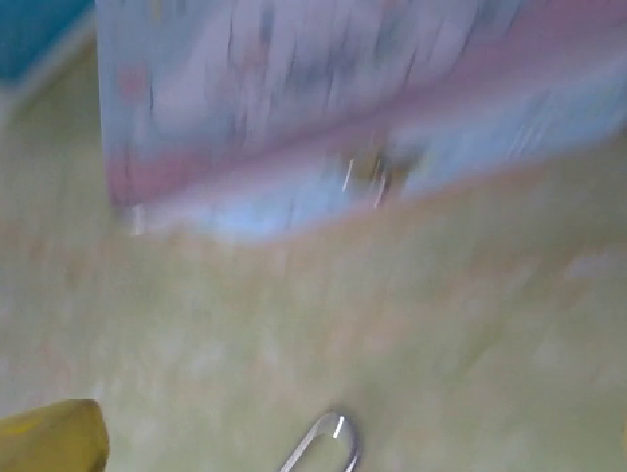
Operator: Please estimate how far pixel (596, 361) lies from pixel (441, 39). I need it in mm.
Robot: 115 mm
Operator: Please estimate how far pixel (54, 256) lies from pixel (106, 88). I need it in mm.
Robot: 155 mm
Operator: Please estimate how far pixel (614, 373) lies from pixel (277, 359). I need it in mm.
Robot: 129 mm
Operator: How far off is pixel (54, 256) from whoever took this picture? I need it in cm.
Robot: 31 cm
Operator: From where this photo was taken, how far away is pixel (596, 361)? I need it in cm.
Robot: 17 cm
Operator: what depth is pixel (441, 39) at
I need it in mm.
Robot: 126 mm
